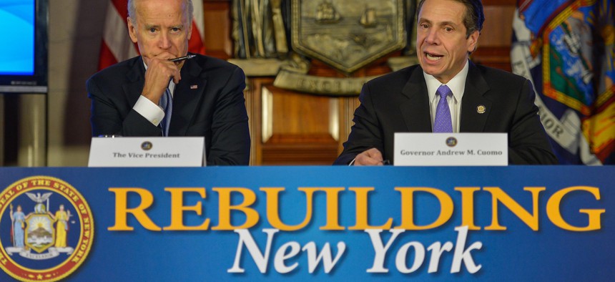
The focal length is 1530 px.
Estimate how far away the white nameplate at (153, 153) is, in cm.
299.4
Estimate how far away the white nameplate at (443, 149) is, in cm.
294.3
